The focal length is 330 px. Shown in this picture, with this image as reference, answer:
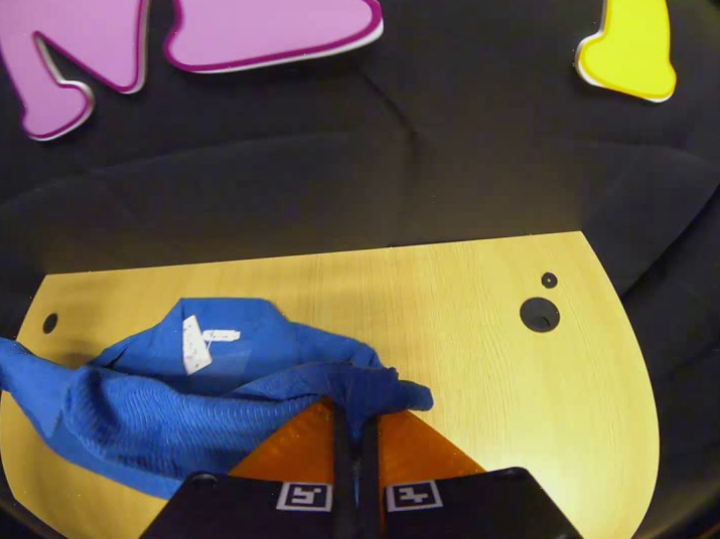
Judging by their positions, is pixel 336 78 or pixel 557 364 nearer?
pixel 336 78

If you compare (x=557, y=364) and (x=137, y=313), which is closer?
(x=557, y=364)

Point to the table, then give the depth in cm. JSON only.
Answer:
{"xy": [493, 373], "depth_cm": 31.9}

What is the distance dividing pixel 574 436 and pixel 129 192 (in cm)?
58.3

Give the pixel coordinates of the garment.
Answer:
[161, 403]

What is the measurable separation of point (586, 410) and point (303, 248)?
43.4 cm

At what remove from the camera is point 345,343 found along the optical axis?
1.166 ft

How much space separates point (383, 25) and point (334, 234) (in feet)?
0.957

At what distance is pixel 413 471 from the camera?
0.079 metres

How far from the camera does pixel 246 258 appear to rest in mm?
459

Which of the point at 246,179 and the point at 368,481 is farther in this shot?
the point at 246,179

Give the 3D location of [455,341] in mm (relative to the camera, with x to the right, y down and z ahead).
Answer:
(111, 94, 353)

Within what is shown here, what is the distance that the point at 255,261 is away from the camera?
0.466 m

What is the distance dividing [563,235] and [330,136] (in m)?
0.397

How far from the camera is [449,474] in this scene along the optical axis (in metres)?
0.076

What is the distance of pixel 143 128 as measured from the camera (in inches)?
8.52

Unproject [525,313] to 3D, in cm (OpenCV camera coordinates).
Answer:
(20.5, 6.2, 36.3)

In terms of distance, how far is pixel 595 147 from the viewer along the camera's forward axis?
0.268 m

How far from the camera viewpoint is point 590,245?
432 millimetres
